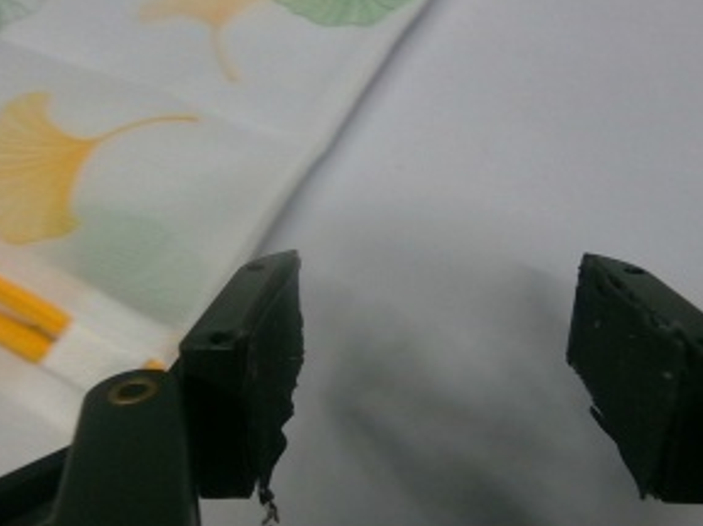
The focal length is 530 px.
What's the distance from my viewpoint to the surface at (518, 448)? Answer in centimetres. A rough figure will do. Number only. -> 12
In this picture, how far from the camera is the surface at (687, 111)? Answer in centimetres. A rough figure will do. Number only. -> 16
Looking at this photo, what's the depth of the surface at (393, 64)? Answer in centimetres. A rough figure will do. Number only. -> 18
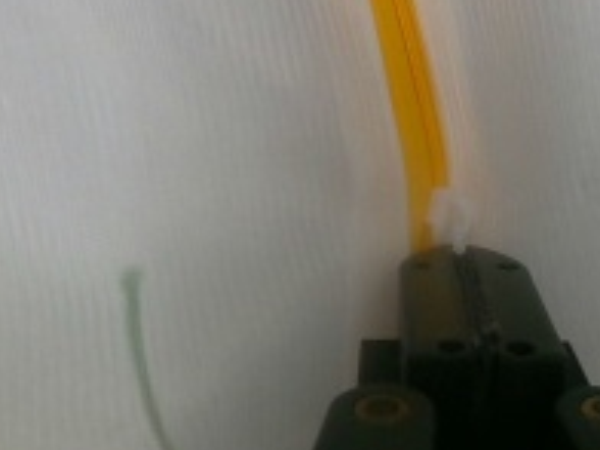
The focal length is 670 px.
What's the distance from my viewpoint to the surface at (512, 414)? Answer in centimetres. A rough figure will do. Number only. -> 7
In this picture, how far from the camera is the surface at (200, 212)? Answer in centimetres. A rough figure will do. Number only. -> 11
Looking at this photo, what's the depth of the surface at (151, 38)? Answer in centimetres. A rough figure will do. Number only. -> 11
